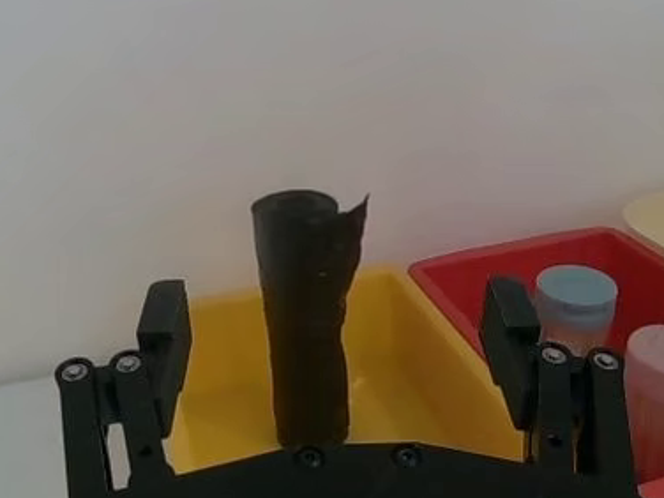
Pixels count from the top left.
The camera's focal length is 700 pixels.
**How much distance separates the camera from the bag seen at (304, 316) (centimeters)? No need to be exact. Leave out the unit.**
39

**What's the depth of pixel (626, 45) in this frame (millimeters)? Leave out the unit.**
562

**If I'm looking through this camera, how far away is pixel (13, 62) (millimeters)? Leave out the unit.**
440

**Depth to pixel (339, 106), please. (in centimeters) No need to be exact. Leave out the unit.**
51

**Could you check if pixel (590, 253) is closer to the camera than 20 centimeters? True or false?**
False

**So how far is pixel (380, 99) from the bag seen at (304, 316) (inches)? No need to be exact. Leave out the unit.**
8

